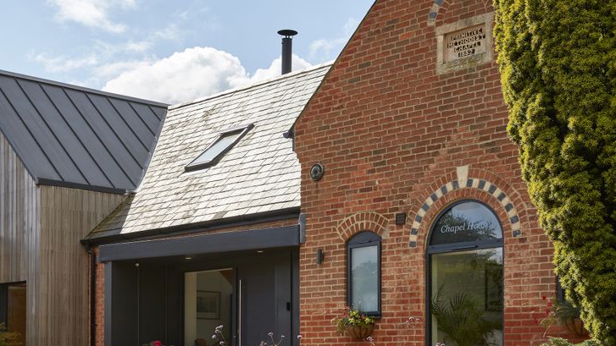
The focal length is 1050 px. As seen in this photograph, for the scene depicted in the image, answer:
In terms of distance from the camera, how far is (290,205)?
14.7m

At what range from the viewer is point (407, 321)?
12.7 metres

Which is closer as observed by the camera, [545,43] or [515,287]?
[545,43]

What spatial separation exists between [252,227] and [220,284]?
8.16 ft

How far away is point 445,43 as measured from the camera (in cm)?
1289

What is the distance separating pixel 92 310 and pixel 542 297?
954 cm

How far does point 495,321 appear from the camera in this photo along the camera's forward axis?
12148mm

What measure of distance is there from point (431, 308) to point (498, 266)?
1053mm

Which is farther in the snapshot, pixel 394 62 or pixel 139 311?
pixel 139 311

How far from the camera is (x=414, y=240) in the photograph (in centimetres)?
1286

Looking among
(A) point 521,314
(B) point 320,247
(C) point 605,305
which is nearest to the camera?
(C) point 605,305

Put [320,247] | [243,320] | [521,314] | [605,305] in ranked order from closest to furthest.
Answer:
[605,305] → [521,314] → [320,247] → [243,320]

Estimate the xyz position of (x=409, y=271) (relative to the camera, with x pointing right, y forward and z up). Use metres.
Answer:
(1.24, 12.86, -1.20)

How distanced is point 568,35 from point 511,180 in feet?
10.8

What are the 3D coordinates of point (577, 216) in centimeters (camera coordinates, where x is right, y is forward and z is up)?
(216, 853, -35)

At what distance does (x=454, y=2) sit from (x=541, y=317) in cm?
395

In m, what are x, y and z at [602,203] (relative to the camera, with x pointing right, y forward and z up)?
(2.36, 8.53, -0.24)

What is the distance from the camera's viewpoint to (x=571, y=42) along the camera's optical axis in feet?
29.0

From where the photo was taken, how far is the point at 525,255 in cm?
1167

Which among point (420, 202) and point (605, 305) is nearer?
point (605, 305)

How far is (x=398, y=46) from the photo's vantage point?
13344mm

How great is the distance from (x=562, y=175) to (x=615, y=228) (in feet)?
1.96

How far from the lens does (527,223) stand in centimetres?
1169
